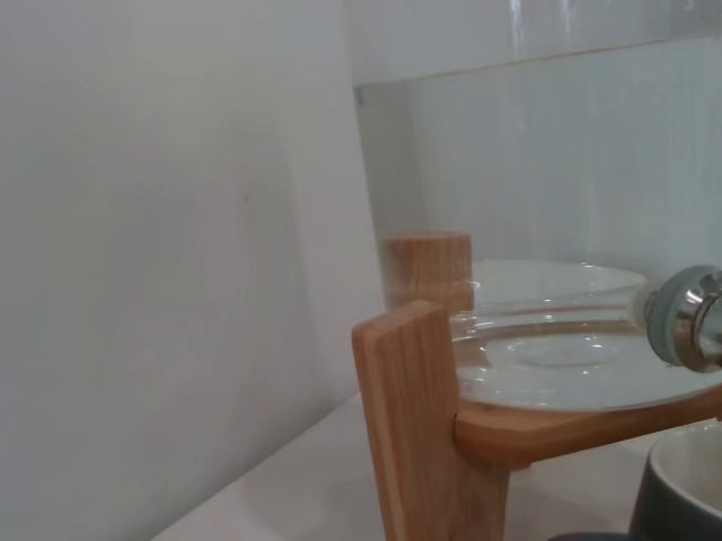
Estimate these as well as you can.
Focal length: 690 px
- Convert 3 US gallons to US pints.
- 3 US gallons equals 24 US pints.
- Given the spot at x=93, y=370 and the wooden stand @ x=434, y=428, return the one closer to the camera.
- Should be the wooden stand @ x=434, y=428.
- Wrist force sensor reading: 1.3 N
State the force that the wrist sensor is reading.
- The wrist sensor reads 1.3 N.
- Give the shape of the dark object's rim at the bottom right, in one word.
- Round
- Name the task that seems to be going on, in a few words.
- Filling a cup from a drink dispenser
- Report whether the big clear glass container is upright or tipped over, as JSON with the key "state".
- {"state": "upright"}
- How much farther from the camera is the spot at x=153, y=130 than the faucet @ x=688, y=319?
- It's 152mm farther away.
